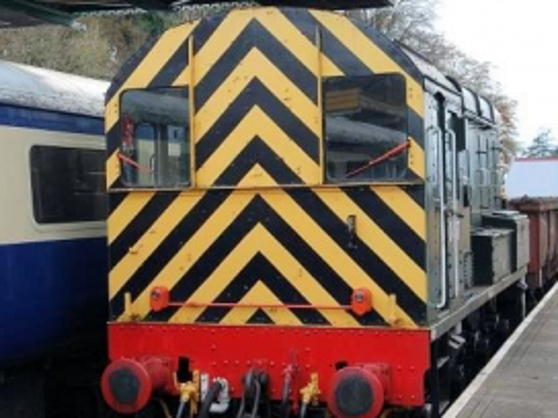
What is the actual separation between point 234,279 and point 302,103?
1.28 metres

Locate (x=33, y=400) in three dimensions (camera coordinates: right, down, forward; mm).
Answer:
(-1968, 1540, 7687)

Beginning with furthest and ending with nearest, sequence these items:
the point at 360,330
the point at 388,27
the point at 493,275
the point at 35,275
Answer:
the point at 388,27 > the point at 493,275 > the point at 35,275 > the point at 360,330

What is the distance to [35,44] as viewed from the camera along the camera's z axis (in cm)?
2404

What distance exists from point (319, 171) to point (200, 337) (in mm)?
1370

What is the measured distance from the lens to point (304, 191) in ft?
21.1

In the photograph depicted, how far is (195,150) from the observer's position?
668cm

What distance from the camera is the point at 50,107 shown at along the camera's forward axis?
7.60 metres

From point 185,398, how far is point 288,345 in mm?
753

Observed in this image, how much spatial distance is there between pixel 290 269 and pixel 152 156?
4.45 ft

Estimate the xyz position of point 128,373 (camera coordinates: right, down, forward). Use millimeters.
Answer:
(-985, 1079, 6256)

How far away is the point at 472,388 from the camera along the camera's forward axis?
818 cm

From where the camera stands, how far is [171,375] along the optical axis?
6.38m

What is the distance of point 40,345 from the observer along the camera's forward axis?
7387mm

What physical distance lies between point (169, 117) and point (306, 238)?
1361 mm

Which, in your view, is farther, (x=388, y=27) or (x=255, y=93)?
(x=388, y=27)

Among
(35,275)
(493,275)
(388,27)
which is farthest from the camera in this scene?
(388,27)

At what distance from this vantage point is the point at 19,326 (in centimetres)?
705

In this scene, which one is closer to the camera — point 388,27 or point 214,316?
point 214,316

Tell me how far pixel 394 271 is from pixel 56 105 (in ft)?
10.5

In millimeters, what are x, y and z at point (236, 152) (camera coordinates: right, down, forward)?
(-290, -388, 6592)

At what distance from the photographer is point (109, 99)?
6.95m
